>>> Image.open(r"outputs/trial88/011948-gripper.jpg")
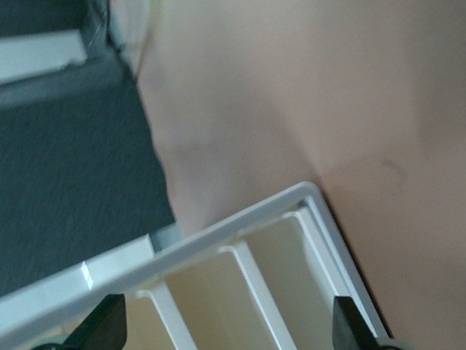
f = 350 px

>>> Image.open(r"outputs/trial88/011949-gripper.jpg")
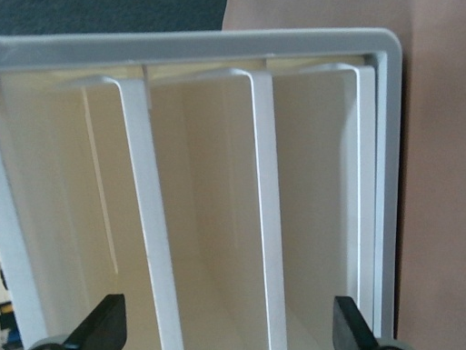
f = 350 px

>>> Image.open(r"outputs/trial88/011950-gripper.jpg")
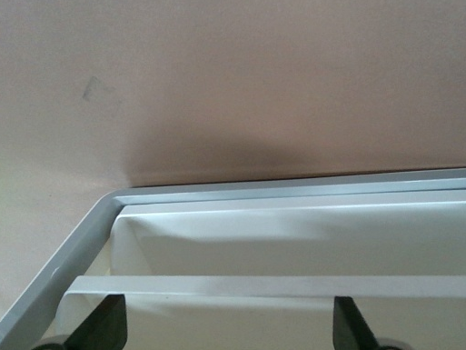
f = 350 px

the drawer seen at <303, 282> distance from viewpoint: 17.2 cm.
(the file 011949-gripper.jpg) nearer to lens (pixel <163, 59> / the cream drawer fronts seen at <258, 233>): Pixel <163, 59>.
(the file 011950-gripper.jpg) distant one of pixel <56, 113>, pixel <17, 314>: Pixel <56, 113>.
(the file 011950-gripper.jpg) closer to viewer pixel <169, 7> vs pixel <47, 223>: Pixel <169, 7>.
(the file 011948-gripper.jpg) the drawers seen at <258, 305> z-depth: 26.5 cm.
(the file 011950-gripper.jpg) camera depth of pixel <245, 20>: 19.2 cm.
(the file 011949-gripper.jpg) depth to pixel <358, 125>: 21.6 cm.
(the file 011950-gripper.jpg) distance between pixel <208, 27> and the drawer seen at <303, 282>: 14.7 cm.
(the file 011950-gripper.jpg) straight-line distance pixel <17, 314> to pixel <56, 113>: 13.6 cm.
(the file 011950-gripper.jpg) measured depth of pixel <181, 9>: 19.7 cm.
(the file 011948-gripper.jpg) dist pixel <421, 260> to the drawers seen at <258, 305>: 12.4 cm.
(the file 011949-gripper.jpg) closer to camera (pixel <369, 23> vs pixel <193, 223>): Pixel <369, 23>.
